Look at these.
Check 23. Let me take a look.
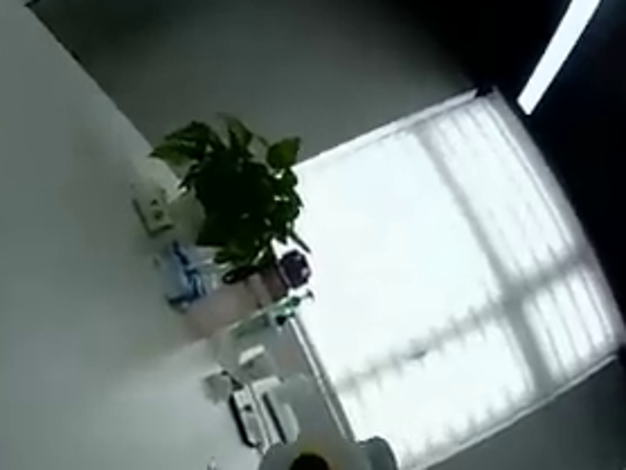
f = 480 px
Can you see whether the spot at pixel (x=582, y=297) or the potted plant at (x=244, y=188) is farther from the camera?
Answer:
The spot at pixel (x=582, y=297).
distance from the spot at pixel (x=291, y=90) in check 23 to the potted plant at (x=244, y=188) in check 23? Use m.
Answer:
Approx. 1.82 meters.
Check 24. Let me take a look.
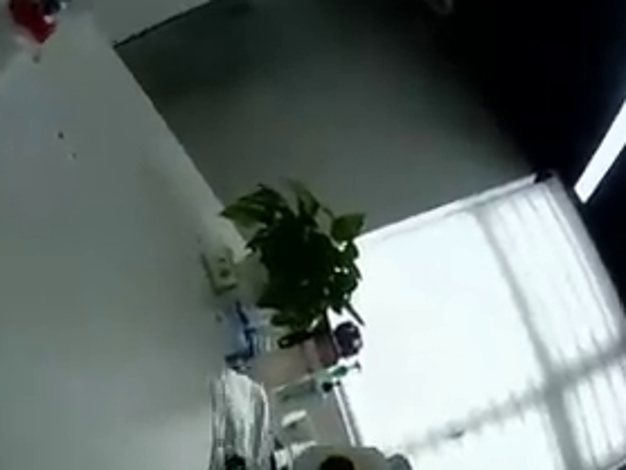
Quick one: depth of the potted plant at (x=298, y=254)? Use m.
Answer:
Approx. 1.06 meters.
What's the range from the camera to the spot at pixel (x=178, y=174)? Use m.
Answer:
Approx. 1.18 meters.
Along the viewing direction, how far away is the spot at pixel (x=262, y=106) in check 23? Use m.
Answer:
Approx. 2.64 meters.
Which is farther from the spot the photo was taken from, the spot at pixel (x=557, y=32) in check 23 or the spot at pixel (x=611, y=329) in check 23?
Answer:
The spot at pixel (x=611, y=329) in check 23.
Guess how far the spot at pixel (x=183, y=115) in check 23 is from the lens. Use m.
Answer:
Approx. 2.63 meters.
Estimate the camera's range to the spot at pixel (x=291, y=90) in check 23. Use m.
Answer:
Approx. 2.67 meters.
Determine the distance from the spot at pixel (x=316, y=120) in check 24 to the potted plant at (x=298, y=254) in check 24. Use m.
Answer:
Approx. 2.02 meters.
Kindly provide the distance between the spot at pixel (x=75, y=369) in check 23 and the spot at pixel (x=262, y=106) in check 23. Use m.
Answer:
Approx. 2.40 meters.
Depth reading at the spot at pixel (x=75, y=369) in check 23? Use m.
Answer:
Approx. 0.40 meters.
